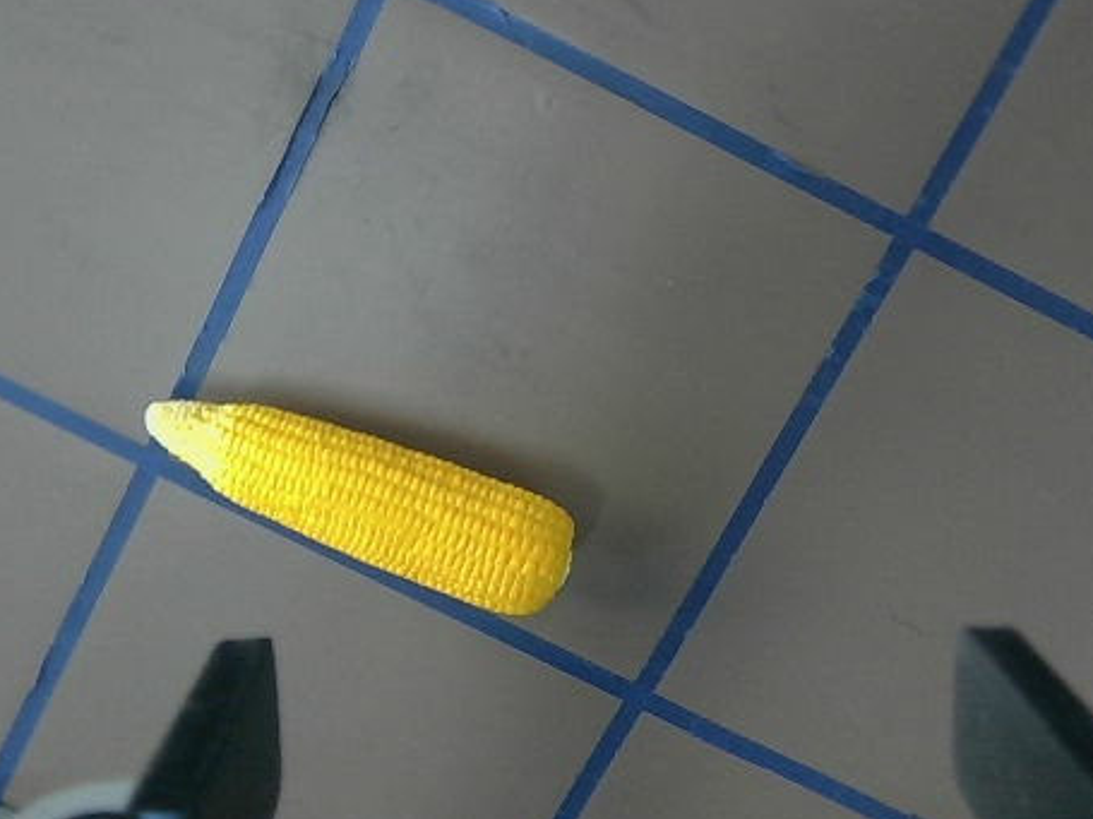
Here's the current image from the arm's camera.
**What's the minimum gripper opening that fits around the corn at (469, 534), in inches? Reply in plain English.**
From the image, the width of the corn at (469, 534) is estimated at 1.8 inches.

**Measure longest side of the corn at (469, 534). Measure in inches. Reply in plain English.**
The estimated length of the corn at (469, 534) is 7.2 inches.

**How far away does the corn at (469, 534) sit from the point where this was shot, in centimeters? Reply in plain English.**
The distance between the lens and the corn at (469, 534) is 44.2 centimeters.

